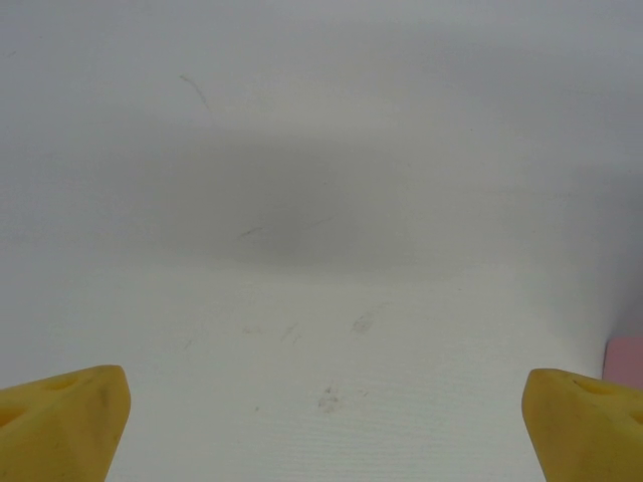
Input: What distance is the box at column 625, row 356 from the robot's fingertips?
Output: Around 268 mm.
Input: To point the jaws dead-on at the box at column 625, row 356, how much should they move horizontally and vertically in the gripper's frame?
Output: Right 202 mm and down 113 mm.
